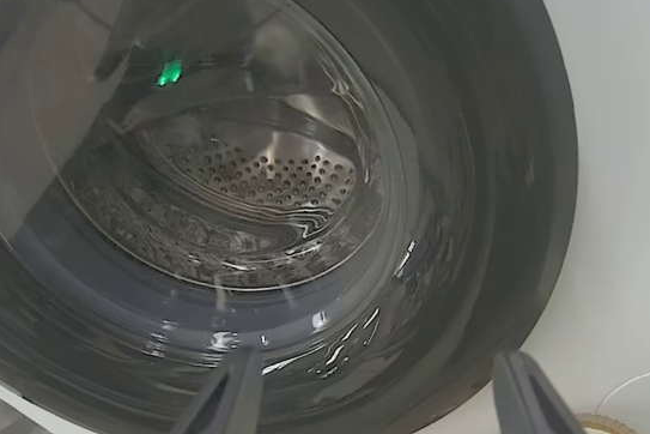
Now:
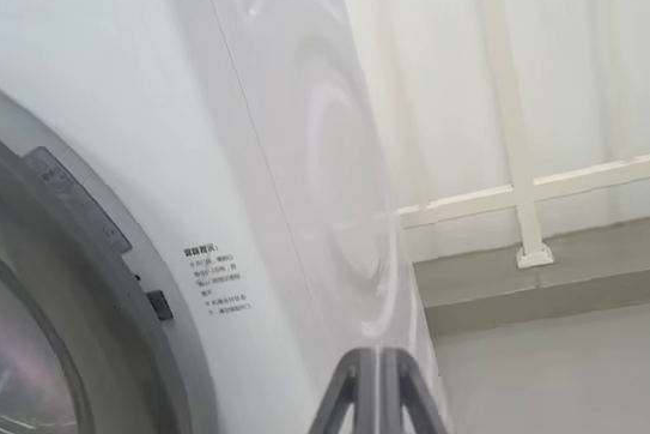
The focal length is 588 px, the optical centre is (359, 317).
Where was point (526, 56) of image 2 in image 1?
out of view
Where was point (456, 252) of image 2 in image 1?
hidden
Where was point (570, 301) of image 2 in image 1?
out of view
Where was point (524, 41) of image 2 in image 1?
out of view
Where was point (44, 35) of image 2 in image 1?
out of view
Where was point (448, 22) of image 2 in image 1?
out of view
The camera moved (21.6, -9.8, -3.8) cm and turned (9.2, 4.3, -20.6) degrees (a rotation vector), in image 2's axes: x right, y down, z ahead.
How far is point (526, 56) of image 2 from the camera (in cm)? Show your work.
Same point in image 1: out of view, so can't triangulate
Depth ≈ 116.8 cm
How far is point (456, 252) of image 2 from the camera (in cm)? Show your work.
Same point in image 1: hidden, so can't triangulate
Depth ≈ 137.8 cm
